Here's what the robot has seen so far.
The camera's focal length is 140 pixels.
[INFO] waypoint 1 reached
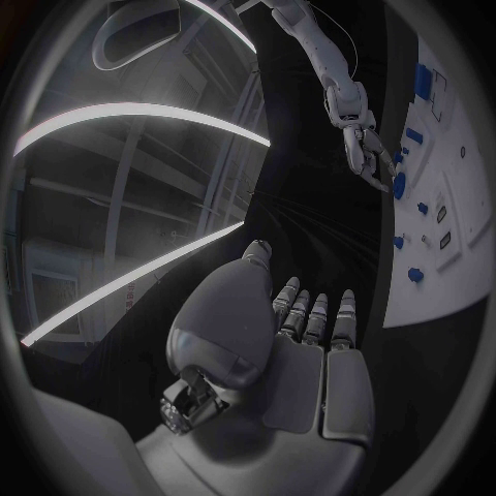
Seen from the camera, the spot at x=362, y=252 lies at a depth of 2.7 feet.
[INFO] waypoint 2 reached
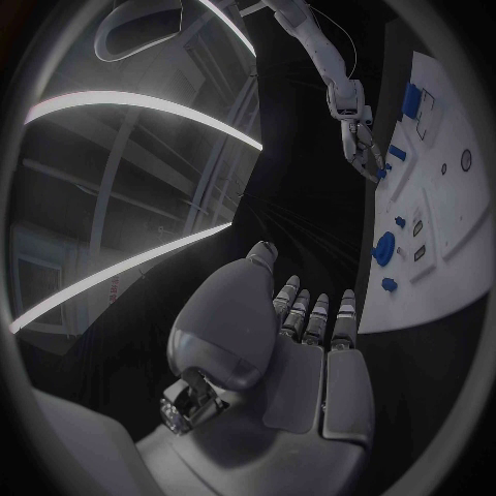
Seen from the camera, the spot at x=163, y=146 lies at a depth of 6.3 feet.
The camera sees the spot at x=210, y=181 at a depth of 8.8 feet.
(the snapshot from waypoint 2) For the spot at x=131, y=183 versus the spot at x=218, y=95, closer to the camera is the spot at x=131, y=183.
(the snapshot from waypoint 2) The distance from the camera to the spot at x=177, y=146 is 7.2 feet.
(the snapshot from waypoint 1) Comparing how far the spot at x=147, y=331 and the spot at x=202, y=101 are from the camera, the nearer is the spot at x=147, y=331.
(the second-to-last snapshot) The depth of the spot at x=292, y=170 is 4.6 feet.
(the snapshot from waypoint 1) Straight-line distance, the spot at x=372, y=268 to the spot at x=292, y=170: 3.6 feet.
